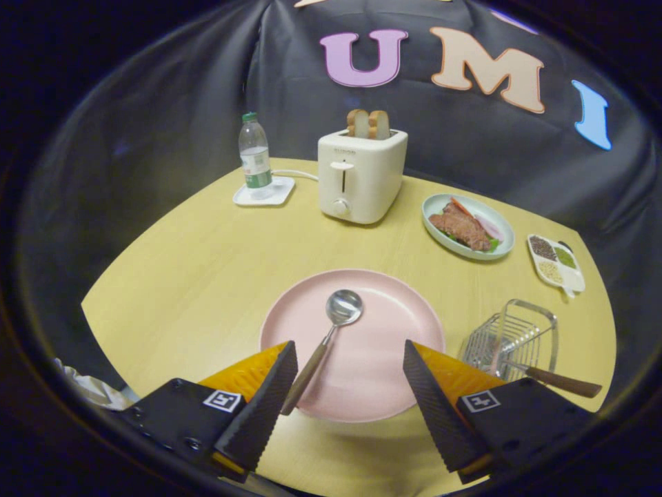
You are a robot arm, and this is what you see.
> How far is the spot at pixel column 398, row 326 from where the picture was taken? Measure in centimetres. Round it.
I'd say 25cm.
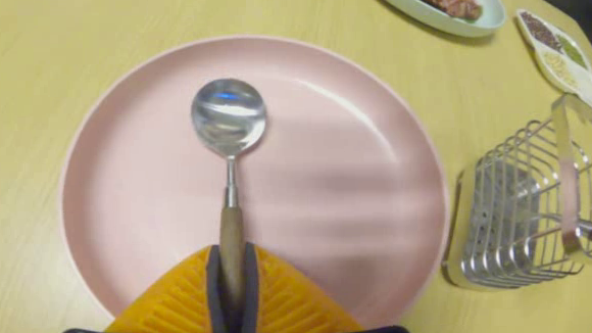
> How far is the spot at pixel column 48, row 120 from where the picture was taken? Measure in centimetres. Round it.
I'd say 18cm.
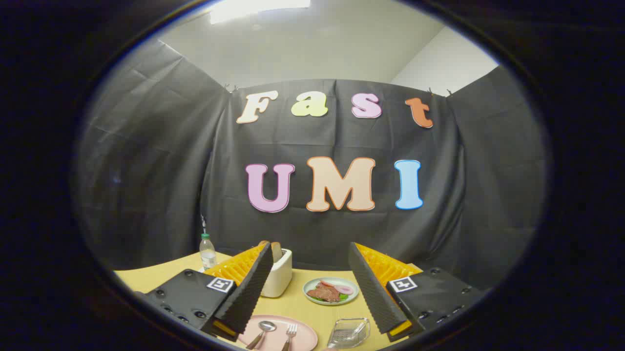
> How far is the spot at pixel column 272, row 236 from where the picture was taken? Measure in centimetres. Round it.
I'd say 78cm.
